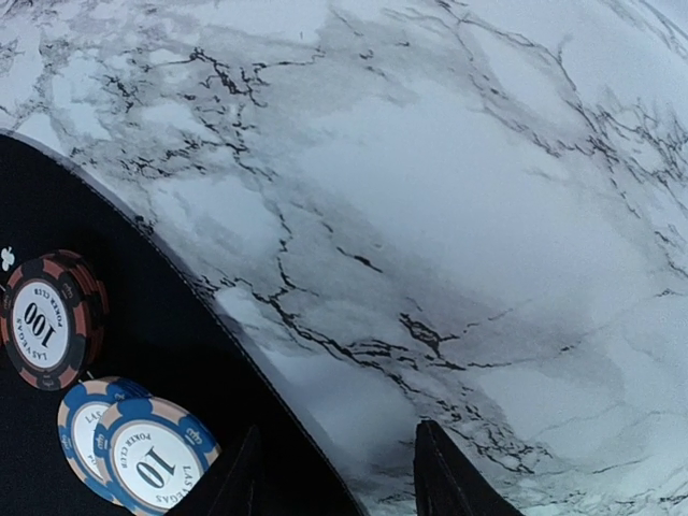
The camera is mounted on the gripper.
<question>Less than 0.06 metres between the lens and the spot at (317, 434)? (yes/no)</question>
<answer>No.</answer>
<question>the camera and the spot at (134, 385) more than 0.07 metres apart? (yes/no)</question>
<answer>Yes.</answer>
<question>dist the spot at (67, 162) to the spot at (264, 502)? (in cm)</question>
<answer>13.1 centimetres.</answer>
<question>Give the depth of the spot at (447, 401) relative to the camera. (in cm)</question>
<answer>9.8 centimetres.</answer>
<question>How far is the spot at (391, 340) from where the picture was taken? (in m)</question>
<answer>0.100 metres.</answer>
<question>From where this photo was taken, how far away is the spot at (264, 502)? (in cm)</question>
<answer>9.3 centimetres.</answer>
